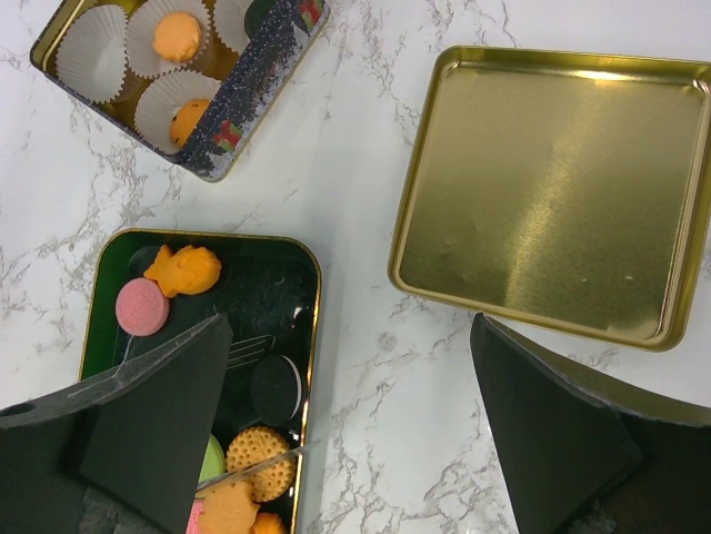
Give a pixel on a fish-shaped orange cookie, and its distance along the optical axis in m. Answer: 183,270, 0.313 m
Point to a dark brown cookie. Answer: 276,389
